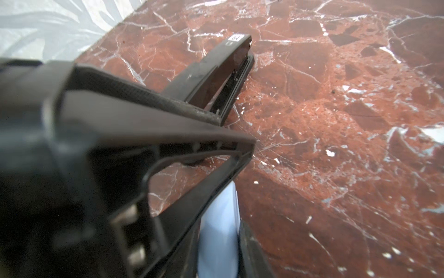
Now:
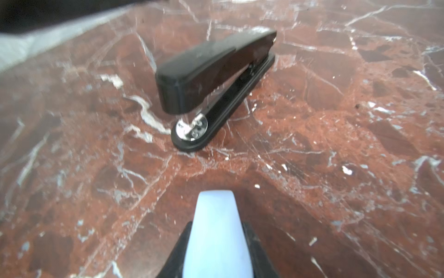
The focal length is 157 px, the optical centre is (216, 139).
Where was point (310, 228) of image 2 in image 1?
[305, 209]
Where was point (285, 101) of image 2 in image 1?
[269, 99]
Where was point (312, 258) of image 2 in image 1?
[309, 233]
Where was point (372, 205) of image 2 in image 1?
[354, 179]
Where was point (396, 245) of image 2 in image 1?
[376, 208]
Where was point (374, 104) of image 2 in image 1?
[347, 87]
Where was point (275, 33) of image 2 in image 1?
[250, 37]
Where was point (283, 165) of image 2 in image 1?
[275, 159]
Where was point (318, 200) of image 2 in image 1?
[308, 184]
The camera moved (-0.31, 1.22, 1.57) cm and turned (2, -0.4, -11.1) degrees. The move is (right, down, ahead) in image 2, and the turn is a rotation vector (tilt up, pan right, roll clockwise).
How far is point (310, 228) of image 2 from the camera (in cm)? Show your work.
Same point in image 1: (305, 209)
Lens distortion: small, but non-square pixels can throw off triangulation
Depth: about 9.7 cm
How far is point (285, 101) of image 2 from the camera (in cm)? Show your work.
Same point in image 1: (269, 99)
Lens distortion: small
Without the rotation = (269, 99) rotated by (-2, 0.4, 11.1) degrees = (276, 116)
Shift in y = 116 - 101 = 15 px
Pixels from centre = 116 - 139 = -23 px
Depth = (focal length * move down - pixels from centre * move ahead) / shift = (157 * 1.22 - (-23) * 1.57) / 15 = (191.54 - (-36.11)) / 15 = 227.65 / 15 = 15.2 cm
